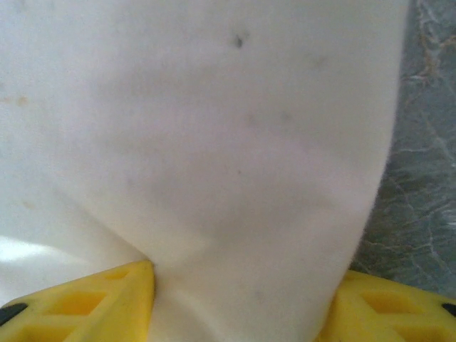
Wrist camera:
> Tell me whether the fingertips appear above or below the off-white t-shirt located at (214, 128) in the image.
below
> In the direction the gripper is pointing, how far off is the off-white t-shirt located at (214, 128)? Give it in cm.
0.8
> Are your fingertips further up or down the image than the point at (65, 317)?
up
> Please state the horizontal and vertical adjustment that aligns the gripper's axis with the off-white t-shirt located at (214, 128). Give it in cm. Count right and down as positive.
-0.5, -4.8
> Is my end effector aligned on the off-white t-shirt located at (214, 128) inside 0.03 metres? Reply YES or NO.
NO
